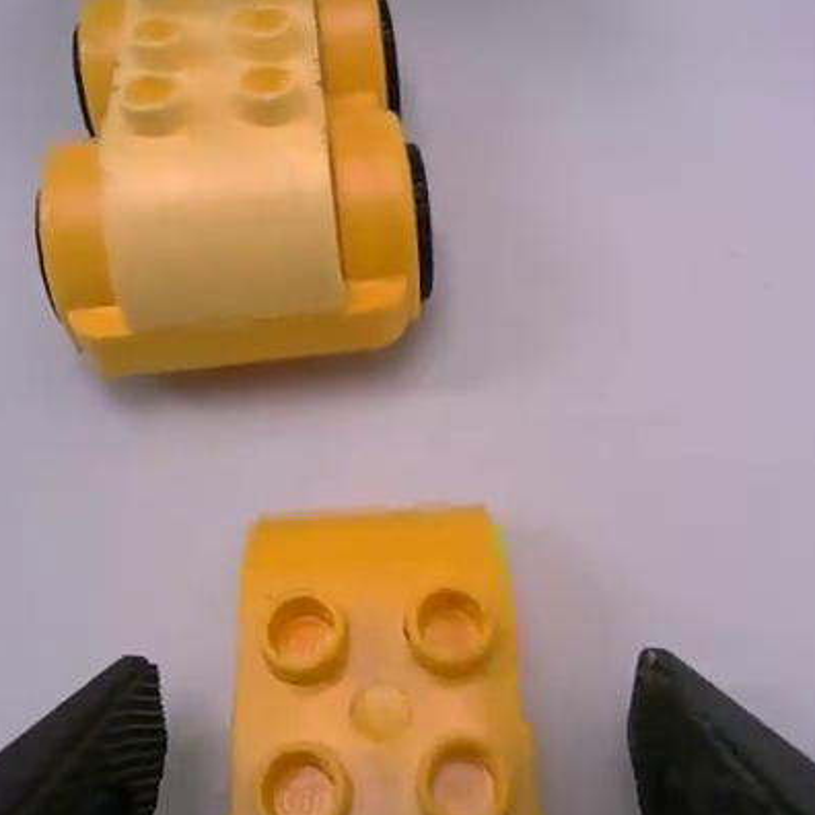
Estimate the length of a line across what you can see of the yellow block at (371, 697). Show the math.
True size ≈ 3.0 cm
Edges: (235, 697), (519, 697)
Apparent size = 519 - 235 = 284 px
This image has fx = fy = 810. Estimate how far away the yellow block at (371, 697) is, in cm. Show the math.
Distance from the camera = focal length * true size / apparent size = 810 * 3.0 / 284 = 8.6 cm
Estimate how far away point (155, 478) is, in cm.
12.8
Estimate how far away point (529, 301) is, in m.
0.15
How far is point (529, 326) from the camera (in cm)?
14.4
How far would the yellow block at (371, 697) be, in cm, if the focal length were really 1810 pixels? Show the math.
Distance from the camera = focal length * true size / apparent size = 1810 * 3.0 / 284 = 19.1 cm
